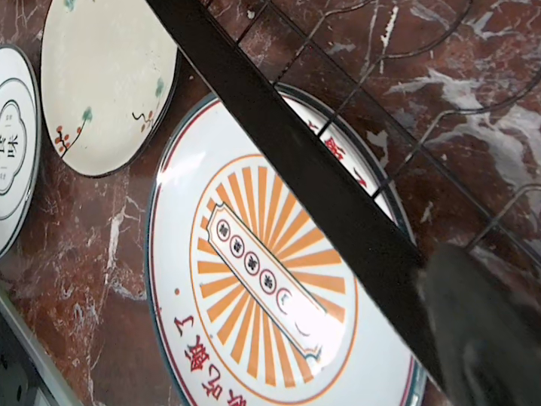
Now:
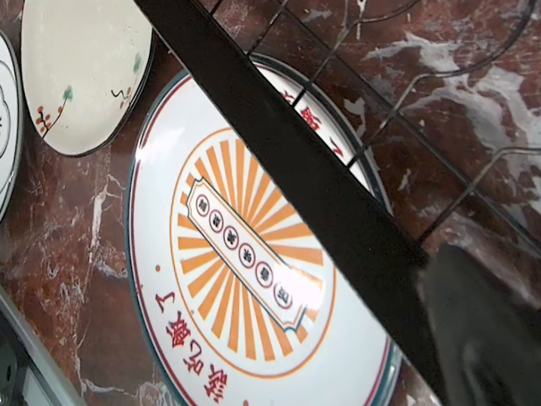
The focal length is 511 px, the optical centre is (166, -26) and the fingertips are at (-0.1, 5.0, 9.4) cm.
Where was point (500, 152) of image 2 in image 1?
[522, 189]
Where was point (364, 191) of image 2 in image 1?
[388, 220]
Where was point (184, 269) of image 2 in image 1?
[204, 293]
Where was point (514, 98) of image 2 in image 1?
[535, 137]
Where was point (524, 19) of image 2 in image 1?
out of view
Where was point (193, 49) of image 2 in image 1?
[221, 75]
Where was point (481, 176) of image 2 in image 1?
[504, 212]
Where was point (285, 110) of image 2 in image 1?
[310, 139]
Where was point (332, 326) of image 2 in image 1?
[353, 355]
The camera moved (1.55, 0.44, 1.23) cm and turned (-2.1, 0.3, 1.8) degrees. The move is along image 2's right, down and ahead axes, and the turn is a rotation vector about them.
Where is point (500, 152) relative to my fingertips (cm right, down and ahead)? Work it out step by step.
Same point in image 1: (522, 189)
Lens distortion: small
With the camera's turn undone = (522, 189) rotated by (2.1, -0.3, -1.8) degrees = (519, 156)
Shift in x = 519 - 500 = 19 px
Pixels from centre = 519 - 166 = 353 px
Depth = (focal length * move right - pixels from centre * move ahead) / shift = (511 * 1.55 - 353 * 1.23) / 19 = (792.05 - 434.19) / 19 = 357.86 / 19 = 18.8 cm
Right of the camera ≈ 12.4 cm
Down from the camera ≈ 6.1 cm
Offset = (right, down, depth) - fingertips = (12.4, 6.1, 18.8) - (-0.1, 5.0, 9.4) = (12.5, 1.1, 9.4) cm
Would the fingertips close on that exact spot? no
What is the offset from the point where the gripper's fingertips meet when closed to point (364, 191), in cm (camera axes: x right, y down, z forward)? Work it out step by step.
Same point in image 1: (388, 220)
Lens distortion: small
With the camera's turn undone = (388, 220) rotated by (2.1, -0.3, -1.8) degrees = (388, 190)
Shift in x = 388 - 364 = 24 px
Pixels from centre = 388 - 166 = 222 px
Depth = (focal length * move right - pixels from centre * move ahead) / shift = (511 * 1.55 - 222 * 1.23) / 24 = (792.05 - 273.06) / 24 = 518.99 / 24 = 21.6 cm
Right of the camera ≈ 8.4 cm
Down from the camera ≈ 8.6 cm
Offset = (right, down, depth) - fingertips = (8.4, 8.6, 21.6) - (-0.1, 5.0, 9.4) = (8.5, 3.6, 12.2) cm
Would the fingertips close on that exact spot? no
